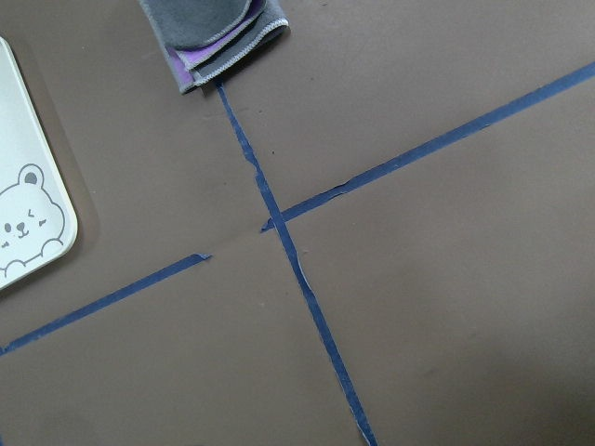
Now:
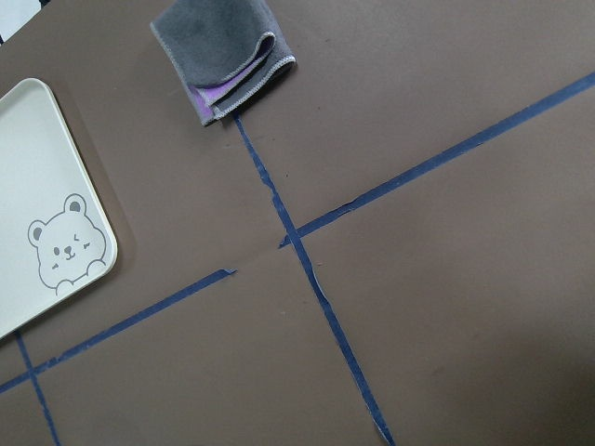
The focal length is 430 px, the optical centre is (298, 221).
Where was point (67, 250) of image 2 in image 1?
[20, 227]
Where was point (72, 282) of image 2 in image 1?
[23, 262]
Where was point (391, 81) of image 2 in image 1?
[394, 52]
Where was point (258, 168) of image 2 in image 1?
[242, 143]
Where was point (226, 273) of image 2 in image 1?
[200, 258]
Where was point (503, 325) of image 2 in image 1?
[504, 324]
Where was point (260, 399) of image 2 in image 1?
[233, 398]
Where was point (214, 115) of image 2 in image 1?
[194, 81]
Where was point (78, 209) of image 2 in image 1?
[34, 181]
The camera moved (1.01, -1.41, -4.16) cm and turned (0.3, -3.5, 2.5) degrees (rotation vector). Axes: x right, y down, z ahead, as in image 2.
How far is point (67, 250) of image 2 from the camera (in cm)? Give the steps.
Match in image 1: (20, 227)
Lens distortion: small
With the camera's turn undone = (20, 227) rotated by (-0.3, 3.5, -2.5) degrees = (56, 240)
Shift in x = 56 - 67 = -11 px
Pixels from centre = 56 - 298 = -242 px
Depth = (focal length * move right - pixels from centre * move ahead) / shift = (430 * 1.01 - (-242) * (-4.16)) / (-11) = (434.3 - 1006.72) / (-11) = -572.42 / (-11) = 52.0 cm
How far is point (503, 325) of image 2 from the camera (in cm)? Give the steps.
Match in image 1: (504, 324)
Lens distortion: small
With the camera's turn undone = (504, 324) rotated by (-0.3, 3.5, -2.5) degrees = (542, 320)
Shift in x = 542 - 503 = 39 px
Pixels from centre = 542 - 298 = 244 px
Depth = (focal length * move right - pixels from centre * move ahead) / shift = (430 * 1.01 - 244 * (-4.16)) / 39 = (434.3 - (-1015.04)) / 39 = 1449.34 / 39 = 37.2 cm
